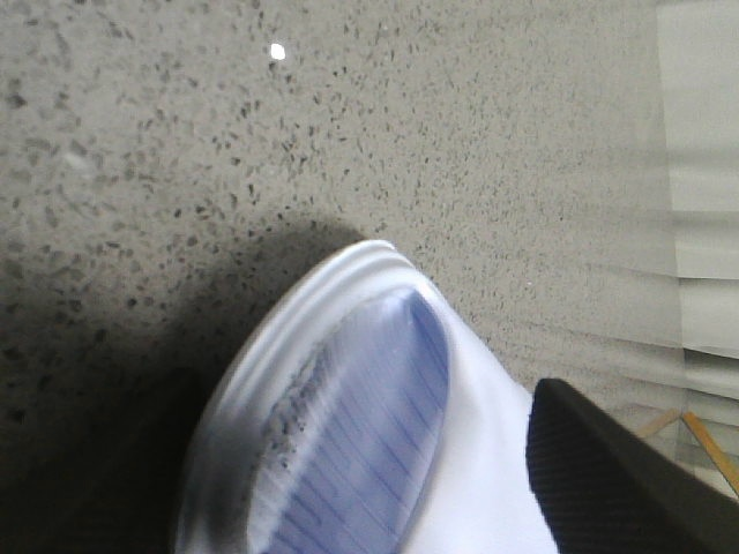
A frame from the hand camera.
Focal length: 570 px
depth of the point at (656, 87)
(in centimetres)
approx. 49 cm

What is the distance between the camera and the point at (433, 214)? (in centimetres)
approx. 20 cm

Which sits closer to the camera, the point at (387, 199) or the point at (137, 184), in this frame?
the point at (137, 184)

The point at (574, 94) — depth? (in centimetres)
approx. 32 cm

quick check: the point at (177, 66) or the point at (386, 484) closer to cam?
the point at (177, 66)

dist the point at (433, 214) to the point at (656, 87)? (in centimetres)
approx. 39 cm

